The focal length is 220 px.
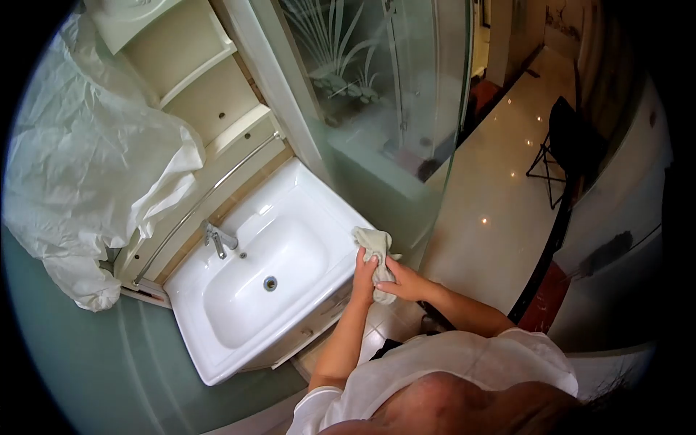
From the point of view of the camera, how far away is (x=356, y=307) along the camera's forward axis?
445 mm

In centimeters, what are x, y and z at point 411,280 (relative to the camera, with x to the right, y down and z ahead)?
(14.4, 12.7, 42.3)

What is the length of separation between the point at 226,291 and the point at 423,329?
1.127 meters

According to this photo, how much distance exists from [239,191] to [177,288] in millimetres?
504

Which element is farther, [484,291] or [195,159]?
[484,291]

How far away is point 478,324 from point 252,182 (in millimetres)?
824

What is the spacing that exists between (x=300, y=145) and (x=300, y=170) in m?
0.104

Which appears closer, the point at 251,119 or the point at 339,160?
the point at 251,119

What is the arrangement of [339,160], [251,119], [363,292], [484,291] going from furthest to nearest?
[484,291]
[339,160]
[251,119]
[363,292]

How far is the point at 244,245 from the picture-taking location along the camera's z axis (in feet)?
2.655

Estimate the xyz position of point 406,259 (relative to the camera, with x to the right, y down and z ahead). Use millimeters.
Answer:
(338, 211, 1090)

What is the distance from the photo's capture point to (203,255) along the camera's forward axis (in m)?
0.782

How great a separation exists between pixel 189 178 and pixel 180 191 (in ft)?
0.145

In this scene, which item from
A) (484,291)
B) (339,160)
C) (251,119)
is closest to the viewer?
(251,119)

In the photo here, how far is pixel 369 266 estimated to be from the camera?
46.1cm

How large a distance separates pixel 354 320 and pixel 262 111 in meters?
0.584

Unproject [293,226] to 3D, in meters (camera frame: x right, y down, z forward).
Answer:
(-0.177, 0.030, 0.818)

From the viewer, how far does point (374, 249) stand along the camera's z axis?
18.57 inches

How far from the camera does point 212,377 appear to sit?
0.513 m

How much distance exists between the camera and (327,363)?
1.233 feet

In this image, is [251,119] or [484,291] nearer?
[251,119]

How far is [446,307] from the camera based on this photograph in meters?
0.376

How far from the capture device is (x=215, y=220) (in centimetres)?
74.9
